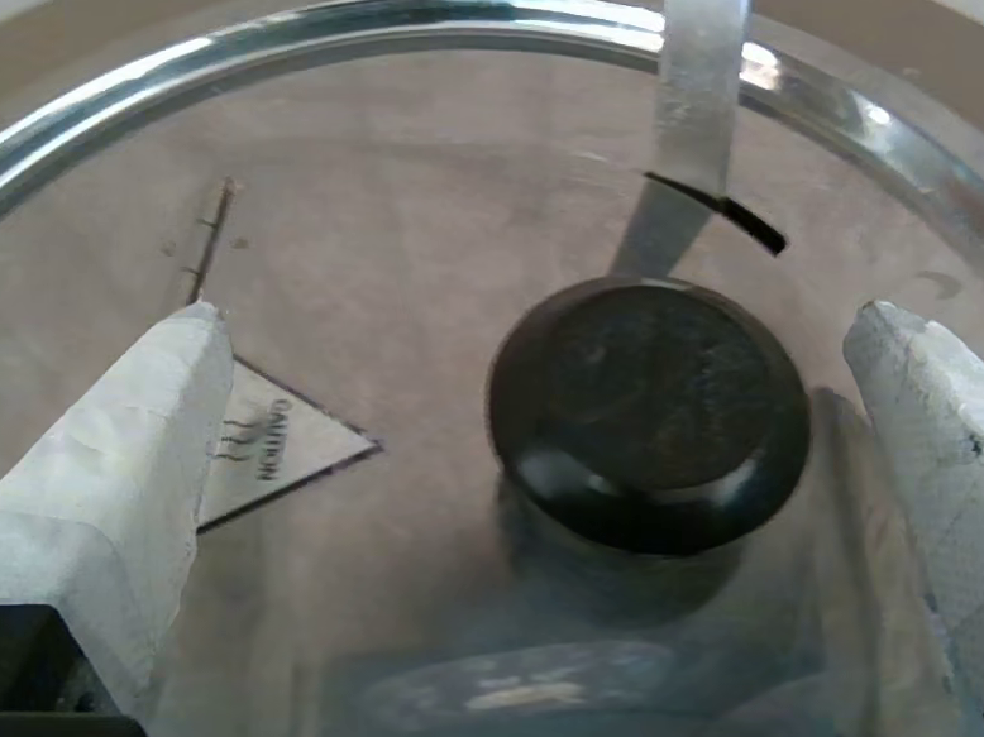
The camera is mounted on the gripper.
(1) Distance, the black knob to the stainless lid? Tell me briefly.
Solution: Just about 2.3 inches.
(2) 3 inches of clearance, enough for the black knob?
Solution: yep
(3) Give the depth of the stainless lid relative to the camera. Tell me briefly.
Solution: About 6.0 inches from the camera.
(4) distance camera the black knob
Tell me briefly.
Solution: Roughly 4.3 inches from the viewpoint.
